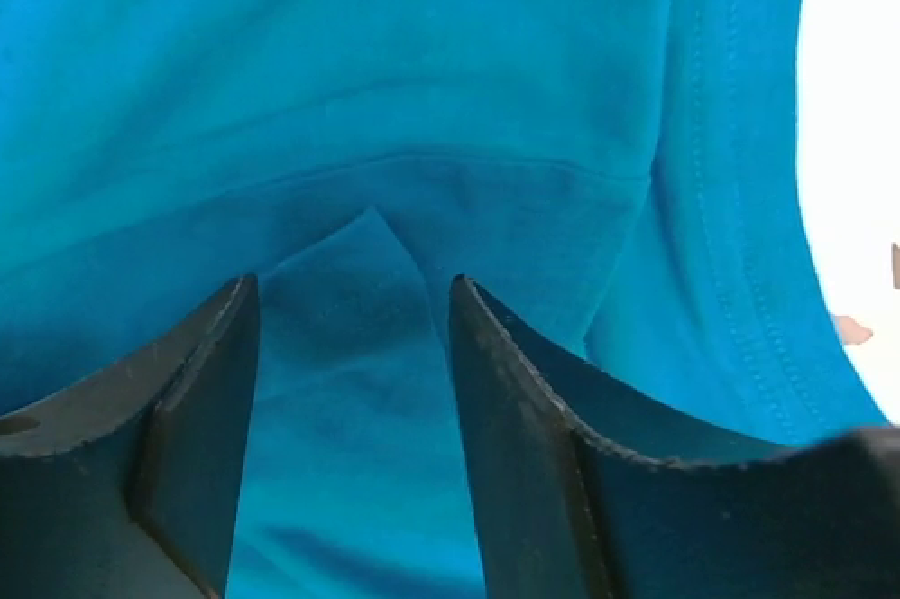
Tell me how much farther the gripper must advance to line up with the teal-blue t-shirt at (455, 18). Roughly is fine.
41 millimeters

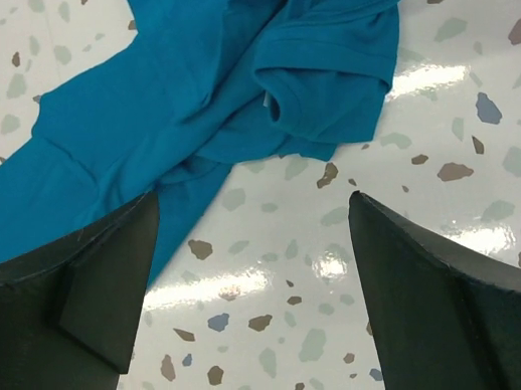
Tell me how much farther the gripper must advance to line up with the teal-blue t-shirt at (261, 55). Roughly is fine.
101 millimeters

